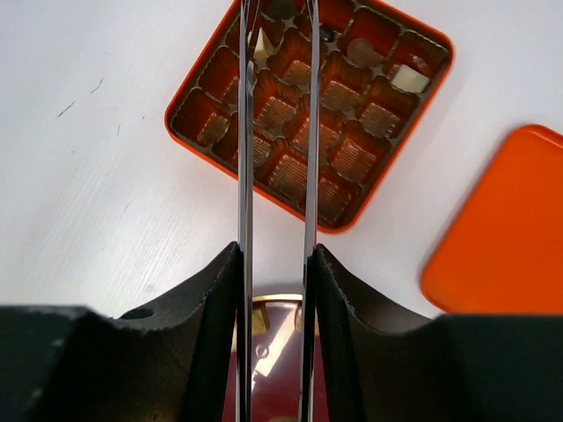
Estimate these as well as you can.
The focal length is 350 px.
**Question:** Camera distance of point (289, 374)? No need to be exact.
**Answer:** Depth: 0.32 m.

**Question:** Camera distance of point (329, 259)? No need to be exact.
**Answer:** Depth: 0.12 m.

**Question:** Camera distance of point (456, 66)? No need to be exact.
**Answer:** Depth: 0.32 m.

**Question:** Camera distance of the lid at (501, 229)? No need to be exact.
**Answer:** Depth: 0.31 m.

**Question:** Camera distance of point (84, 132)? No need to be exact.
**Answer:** Depth: 0.36 m.

